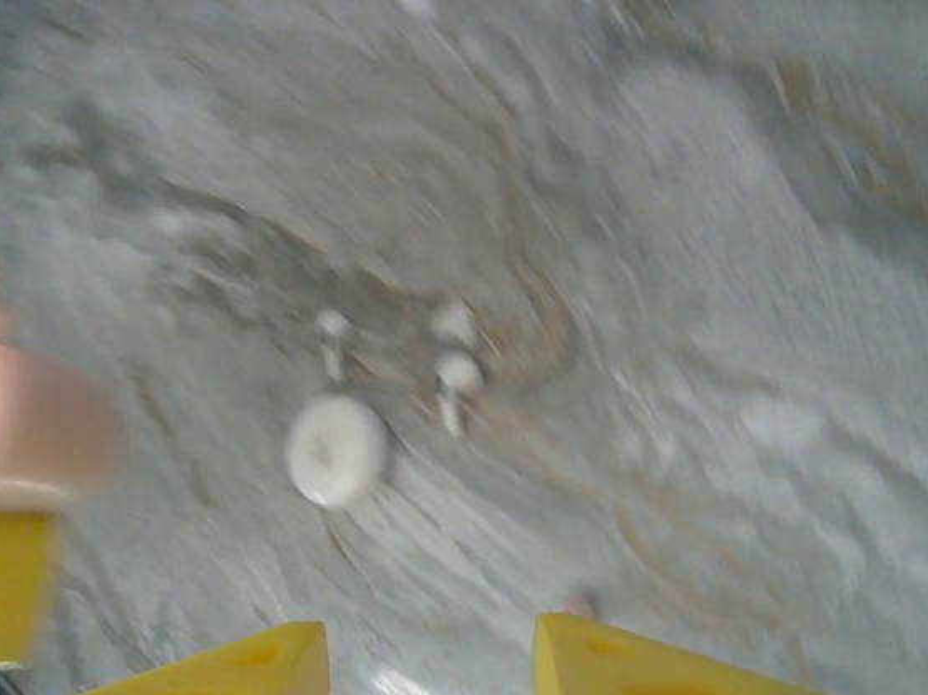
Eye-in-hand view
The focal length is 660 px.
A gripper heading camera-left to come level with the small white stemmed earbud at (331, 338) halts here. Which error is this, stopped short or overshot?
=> Stopped short
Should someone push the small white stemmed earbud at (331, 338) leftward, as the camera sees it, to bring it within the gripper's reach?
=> No
